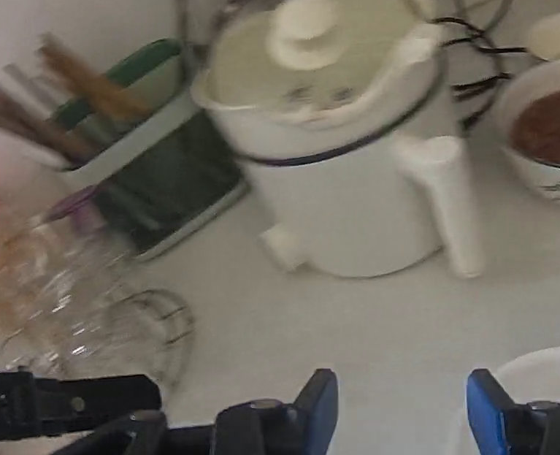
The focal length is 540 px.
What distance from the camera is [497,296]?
1.156 ft

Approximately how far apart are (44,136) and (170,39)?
0.169 metres

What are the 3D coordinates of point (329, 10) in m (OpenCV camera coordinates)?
(0.028, -0.142, 0.334)

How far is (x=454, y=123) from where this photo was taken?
0.367m

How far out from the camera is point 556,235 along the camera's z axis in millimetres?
364

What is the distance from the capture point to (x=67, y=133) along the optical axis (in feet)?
1.584

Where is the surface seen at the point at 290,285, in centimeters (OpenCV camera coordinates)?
(0.9, 4.9, 45.2)

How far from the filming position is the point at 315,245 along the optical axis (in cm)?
40.9

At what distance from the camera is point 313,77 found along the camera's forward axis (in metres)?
0.341

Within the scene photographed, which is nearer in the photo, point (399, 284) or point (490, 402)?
point (490, 402)

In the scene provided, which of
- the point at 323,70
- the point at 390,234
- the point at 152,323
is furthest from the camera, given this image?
the point at 152,323

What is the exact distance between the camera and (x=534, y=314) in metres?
0.329

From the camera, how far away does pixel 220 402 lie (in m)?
0.398

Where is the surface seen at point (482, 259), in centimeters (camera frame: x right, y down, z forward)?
(13.5, 2.1, 34.4)

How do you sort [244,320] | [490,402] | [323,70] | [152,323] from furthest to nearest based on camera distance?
[152,323]
[244,320]
[323,70]
[490,402]

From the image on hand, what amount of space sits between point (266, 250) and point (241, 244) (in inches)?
1.34

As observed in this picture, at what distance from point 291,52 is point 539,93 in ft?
0.705

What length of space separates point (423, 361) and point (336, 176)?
13.6 centimetres

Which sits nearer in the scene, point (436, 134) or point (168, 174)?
point (436, 134)

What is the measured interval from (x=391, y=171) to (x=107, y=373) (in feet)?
0.811

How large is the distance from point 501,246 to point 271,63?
0.216 metres

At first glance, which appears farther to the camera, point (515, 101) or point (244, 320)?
point (244, 320)

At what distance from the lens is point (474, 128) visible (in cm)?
49.4
